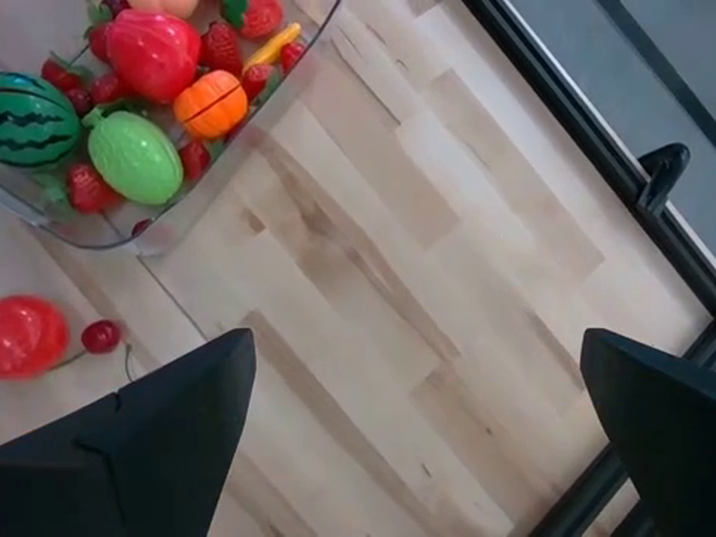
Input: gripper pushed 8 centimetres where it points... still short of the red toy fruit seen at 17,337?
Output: Yes
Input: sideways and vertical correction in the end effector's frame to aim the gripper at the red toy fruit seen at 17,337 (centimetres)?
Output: Left 24 centimetres; down 9 centimetres
